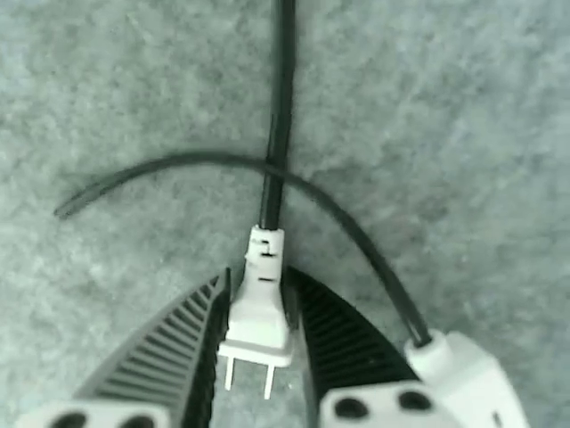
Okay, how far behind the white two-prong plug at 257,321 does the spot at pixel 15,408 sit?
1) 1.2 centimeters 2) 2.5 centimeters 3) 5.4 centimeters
2
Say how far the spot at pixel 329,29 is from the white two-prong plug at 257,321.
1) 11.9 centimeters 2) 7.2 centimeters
2
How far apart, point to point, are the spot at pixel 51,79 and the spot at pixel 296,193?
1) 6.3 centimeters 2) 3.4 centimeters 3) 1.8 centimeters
1
